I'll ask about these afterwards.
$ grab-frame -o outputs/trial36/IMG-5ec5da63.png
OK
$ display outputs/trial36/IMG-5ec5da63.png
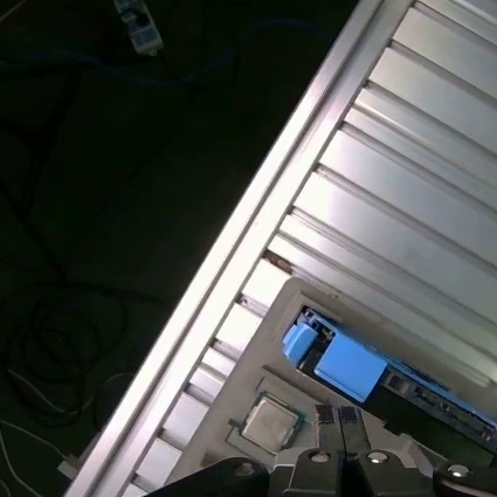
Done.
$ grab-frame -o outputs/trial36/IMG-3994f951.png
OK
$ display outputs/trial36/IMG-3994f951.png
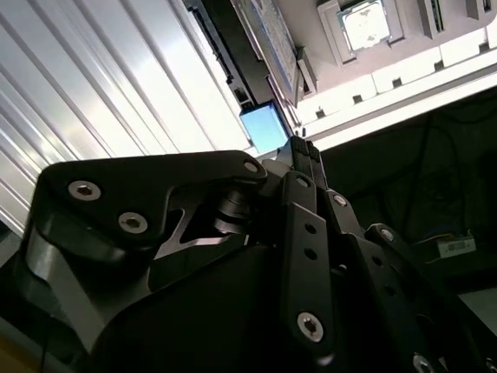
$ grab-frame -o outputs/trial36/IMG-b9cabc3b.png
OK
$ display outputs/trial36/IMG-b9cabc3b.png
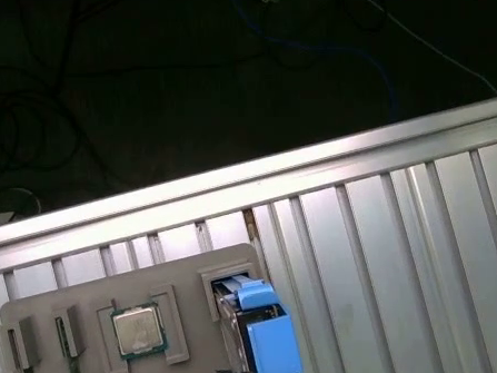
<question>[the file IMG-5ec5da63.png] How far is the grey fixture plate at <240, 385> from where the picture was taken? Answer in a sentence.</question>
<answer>The grey fixture plate at <240, 385> has a depth from the camera of 347 mm.</answer>
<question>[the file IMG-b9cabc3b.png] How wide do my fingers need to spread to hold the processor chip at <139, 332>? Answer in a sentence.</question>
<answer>The processor chip at <139, 332> is roughly 35 mm across.</answer>
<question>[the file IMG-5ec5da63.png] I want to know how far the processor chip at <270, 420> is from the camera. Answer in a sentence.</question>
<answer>The distance between the lens and the processor chip at <270, 420> is 336 mm.</answer>
